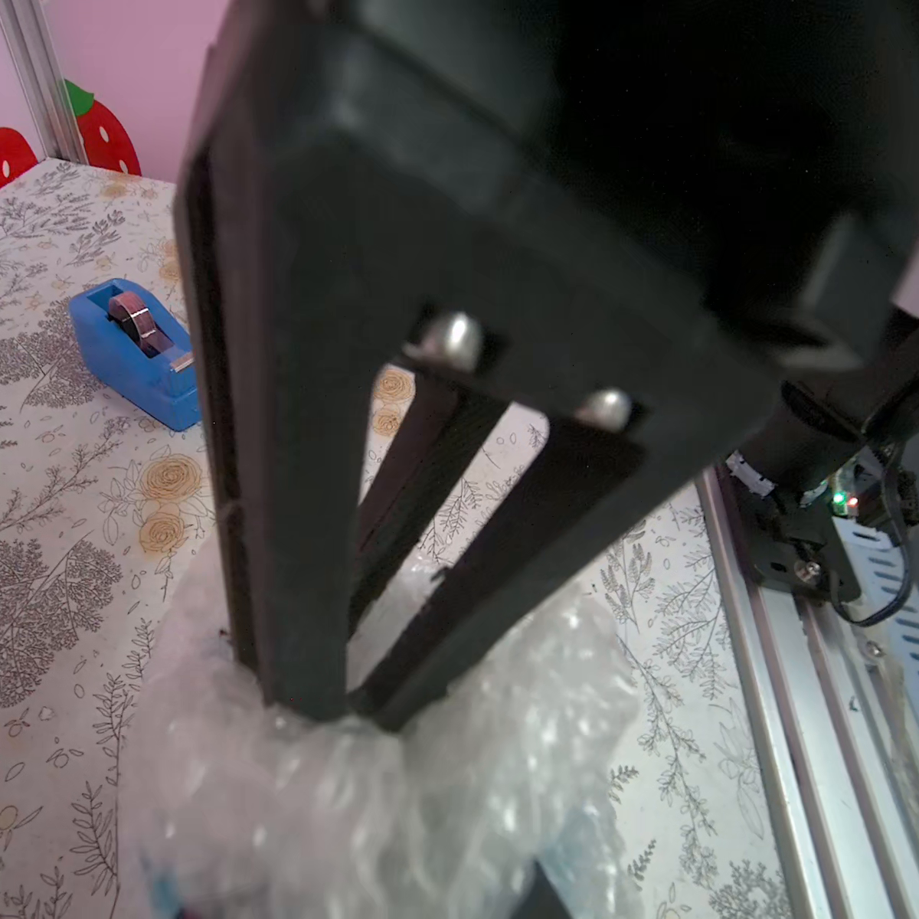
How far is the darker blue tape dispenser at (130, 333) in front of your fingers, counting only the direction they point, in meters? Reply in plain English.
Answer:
The forward offset of the darker blue tape dispenser at (130, 333) from the gripper's fingertips along the approach axis is 0.293m.
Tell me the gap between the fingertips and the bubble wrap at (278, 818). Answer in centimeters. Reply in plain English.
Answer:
Straight-line range from the fingertips to the bubble wrap at (278, 818): 2.8cm.
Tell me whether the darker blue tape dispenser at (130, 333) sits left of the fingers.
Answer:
Yes
